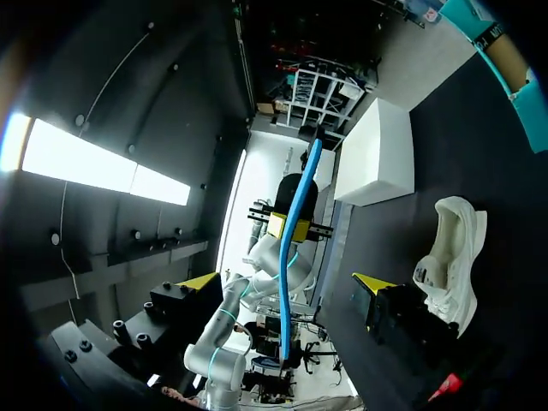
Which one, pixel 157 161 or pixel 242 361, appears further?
pixel 157 161

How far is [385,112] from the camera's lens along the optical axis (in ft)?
1.459

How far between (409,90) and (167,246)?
14.971 ft

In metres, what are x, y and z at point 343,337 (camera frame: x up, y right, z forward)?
(-0.537, 0.240, 0.595)

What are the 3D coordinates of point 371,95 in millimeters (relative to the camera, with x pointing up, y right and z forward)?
(2088, 1522, 2510)

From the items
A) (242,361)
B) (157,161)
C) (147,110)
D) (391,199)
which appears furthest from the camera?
(157,161)

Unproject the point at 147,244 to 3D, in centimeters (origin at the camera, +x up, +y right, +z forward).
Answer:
(-59.4, -245.6, 243.5)

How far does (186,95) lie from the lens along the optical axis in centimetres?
248.3

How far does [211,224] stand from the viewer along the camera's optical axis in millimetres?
4826

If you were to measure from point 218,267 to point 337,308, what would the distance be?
4.573 meters

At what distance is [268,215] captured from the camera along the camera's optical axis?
0.289 metres

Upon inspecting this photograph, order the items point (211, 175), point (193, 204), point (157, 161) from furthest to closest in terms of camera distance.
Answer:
point (211, 175)
point (193, 204)
point (157, 161)

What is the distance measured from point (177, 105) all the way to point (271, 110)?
2.659m

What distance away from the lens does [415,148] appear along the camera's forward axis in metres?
0.434

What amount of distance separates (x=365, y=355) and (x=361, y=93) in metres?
3.661

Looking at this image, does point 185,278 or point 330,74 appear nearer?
point 330,74

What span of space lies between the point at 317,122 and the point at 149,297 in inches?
233.40

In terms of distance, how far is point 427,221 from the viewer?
0.357 meters

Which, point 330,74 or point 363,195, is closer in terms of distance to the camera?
point 363,195

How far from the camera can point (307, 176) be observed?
0.151 meters

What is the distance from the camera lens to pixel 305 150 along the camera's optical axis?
4961 mm

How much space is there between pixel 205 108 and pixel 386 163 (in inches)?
168.73

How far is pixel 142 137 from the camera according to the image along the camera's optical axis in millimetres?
1868
